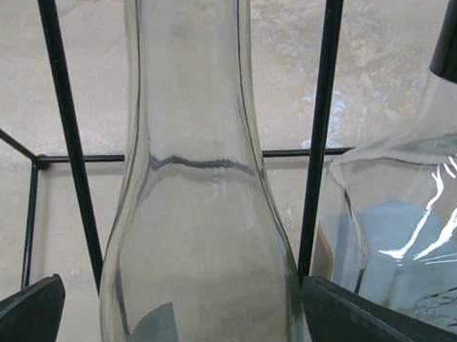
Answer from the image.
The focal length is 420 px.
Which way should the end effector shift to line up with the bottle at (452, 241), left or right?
right
